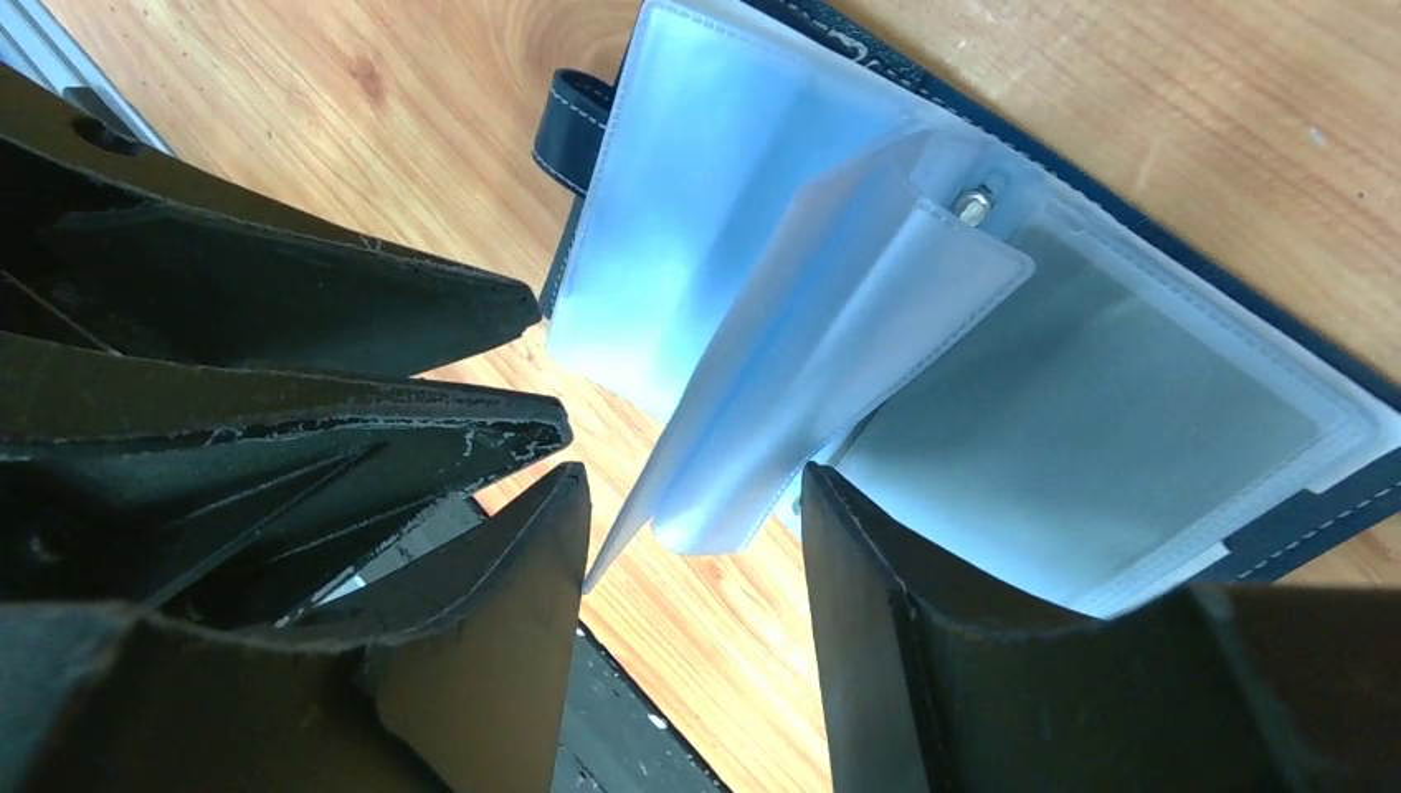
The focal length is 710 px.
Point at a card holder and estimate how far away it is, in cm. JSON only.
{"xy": [1111, 417], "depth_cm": 12.6}
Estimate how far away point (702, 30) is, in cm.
12.6
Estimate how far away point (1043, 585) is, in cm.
14.4
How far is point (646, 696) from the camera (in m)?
0.257
